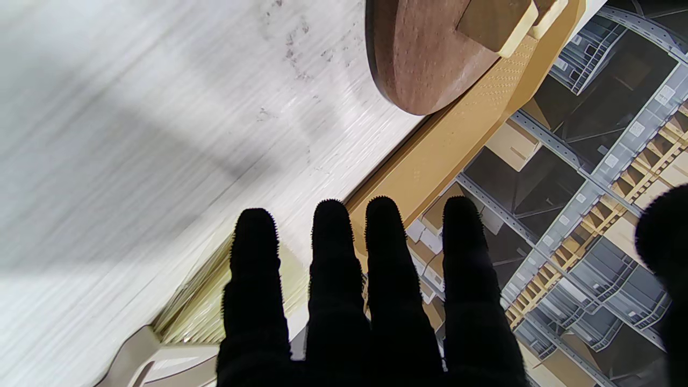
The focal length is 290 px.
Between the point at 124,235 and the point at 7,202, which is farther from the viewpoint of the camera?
the point at 124,235

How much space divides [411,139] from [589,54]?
539mm

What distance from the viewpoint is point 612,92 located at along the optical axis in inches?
20.82

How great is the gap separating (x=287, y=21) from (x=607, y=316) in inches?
25.95

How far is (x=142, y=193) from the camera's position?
10.6cm

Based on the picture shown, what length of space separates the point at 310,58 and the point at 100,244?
10.7 centimetres

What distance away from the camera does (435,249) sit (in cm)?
49.8

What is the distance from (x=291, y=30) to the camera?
0.106 m

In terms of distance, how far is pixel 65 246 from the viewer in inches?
3.84

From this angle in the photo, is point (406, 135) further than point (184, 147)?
Yes

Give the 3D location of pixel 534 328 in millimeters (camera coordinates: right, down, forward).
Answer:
(325, 240, 515)

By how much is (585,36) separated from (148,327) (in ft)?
2.519

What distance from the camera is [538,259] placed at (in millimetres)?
537

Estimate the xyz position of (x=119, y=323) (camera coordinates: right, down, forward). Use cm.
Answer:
(-11.0, 6.3, 13.9)

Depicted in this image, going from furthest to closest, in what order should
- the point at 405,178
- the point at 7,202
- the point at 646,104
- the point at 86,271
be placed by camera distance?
the point at 646,104 > the point at 405,178 > the point at 86,271 > the point at 7,202

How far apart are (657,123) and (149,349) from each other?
76.2 cm

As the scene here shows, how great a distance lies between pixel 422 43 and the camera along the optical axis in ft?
0.482

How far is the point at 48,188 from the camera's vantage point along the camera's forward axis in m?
0.084

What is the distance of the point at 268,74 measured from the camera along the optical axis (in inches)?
4.42

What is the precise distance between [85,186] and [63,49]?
4.1 centimetres

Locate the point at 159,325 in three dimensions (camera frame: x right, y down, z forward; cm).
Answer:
(-10.1, 7.1, 15.5)

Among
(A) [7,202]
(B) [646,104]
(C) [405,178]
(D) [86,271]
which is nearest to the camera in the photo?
(A) [7,202]
